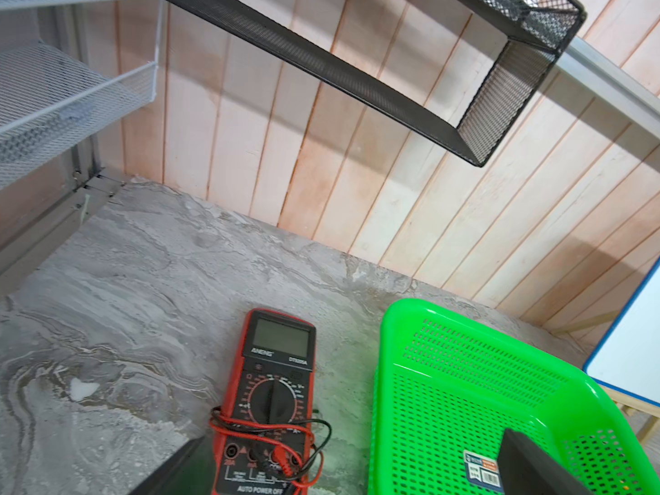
If your gaze crosses the photo side to side and lands on the barcode sticker near (483, 474) earlier than the red multimeter near (269, 396), which edge is it heading toward, left or right?
(A) left
(B) right

A

If my eyes are on the barcode sticker near (483, 474) and I'm where the camera is, should I glance left or right to spot the red multimeter near (269, 396)?
(A) right
(B) left

B

Panning which way, right or left, would carry the green basket near (465, 383) out of view before it ever reaches the centre?
(A) right
(B) left

B

For the part of the green basket near (465, 383) to be deleted by the crop, which half of the frame should be trimmed off, left or right?
(A) left
(B) right

B

